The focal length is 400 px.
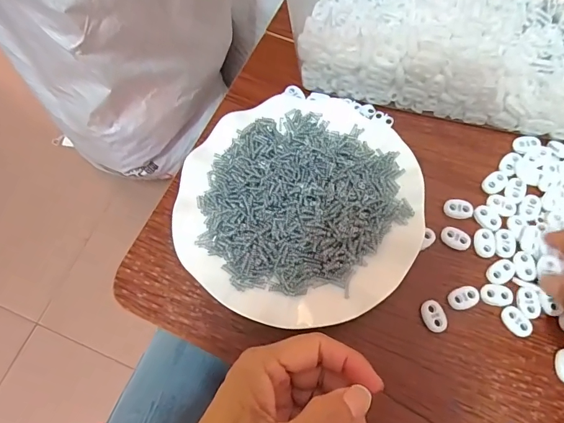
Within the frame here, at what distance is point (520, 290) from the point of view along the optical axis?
29.1cm

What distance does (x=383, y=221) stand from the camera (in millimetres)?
302

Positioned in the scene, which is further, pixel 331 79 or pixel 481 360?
pixel 331 79

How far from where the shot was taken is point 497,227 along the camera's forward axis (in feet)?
1.012

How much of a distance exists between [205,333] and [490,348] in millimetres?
208

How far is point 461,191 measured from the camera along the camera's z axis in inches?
12.81

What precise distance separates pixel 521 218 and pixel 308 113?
19.1cm

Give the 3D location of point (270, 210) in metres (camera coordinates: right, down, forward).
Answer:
(-0.009, -0.001, 0.309)

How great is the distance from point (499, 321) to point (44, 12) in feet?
1.815

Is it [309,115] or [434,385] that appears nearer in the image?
[434,385]

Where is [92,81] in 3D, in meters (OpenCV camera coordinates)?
(-0.260, -0.178, 0.557)

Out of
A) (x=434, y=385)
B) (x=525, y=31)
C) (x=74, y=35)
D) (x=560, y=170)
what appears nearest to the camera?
(x=434, y=385)

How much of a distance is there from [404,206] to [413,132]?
87 mm

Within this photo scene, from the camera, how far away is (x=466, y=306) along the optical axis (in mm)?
289

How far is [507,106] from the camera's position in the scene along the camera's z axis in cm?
31.9

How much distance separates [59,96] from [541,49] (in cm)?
64.9

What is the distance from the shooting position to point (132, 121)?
0.666m

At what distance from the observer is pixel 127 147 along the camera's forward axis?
2.280 feet

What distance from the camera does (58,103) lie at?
65.0 cm

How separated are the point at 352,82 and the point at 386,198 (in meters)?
0.108

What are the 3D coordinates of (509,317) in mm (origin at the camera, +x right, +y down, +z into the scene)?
(165, 77, 284)

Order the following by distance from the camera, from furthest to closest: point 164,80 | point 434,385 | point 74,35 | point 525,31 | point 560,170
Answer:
point 164,80, point 74,35, point 525,31, point 560,170, point 434,385
